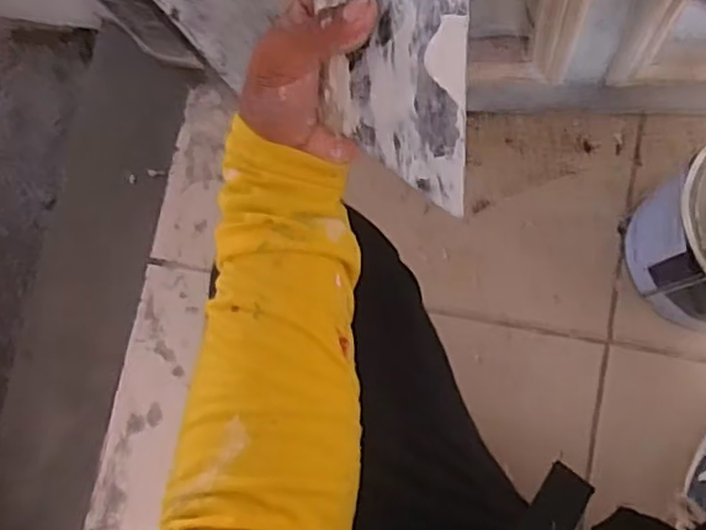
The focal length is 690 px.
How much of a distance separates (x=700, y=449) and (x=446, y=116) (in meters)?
0.510

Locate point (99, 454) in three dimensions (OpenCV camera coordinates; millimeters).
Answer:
(-269, 203, 780)

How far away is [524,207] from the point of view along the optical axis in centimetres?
73.7

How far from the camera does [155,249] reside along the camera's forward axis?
2.664 feet

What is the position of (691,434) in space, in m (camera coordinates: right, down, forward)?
(0.337, 0.169, 0.654)

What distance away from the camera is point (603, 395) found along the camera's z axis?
68.9 centimetres

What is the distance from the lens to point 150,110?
0.864m

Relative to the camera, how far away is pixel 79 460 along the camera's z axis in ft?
2.532

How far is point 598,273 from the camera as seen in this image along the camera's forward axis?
2.323ft

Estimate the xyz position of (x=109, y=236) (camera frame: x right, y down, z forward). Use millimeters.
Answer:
(-272, -33, 812)

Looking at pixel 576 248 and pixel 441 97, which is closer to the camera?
pixel 441 97

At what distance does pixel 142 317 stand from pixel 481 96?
44.3cm

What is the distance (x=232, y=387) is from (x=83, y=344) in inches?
19.24

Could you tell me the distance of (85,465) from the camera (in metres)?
0.774

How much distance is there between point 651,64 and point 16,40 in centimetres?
100.9

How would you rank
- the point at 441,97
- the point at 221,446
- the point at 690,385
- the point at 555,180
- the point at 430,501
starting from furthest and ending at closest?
the point at 555,180 → the point at 690,385 → the point at 430,501 → the point at 221,446 → the point at 441,97

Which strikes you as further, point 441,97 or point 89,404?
point 89,404

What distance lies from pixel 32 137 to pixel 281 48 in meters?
0.907

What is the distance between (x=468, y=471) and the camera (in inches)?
17.67

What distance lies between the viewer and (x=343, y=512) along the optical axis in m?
0.371

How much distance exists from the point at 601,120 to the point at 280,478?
1.826 ft

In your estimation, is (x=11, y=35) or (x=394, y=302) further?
(x=11, y=35)

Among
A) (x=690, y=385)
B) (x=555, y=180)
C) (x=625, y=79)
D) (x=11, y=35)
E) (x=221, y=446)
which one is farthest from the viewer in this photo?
(x=11, y=35)
